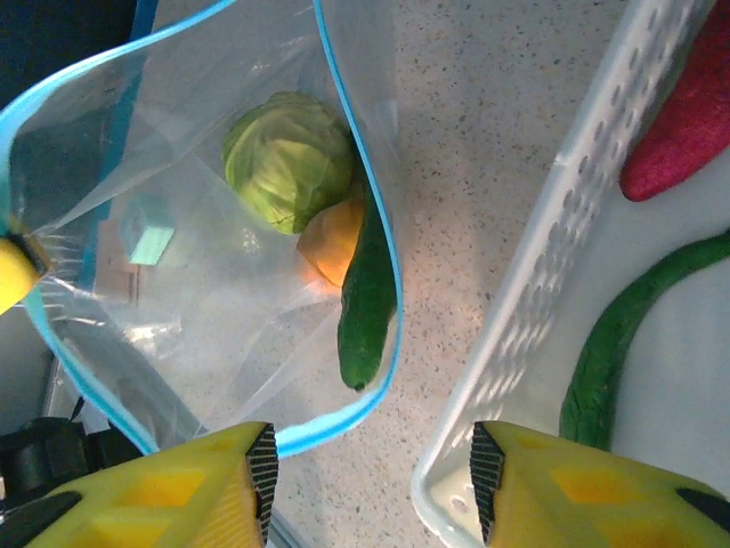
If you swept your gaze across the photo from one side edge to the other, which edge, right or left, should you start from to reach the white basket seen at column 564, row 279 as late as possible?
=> left
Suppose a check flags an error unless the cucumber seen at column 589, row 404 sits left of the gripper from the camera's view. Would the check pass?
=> no
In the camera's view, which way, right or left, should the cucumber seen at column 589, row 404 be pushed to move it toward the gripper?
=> left
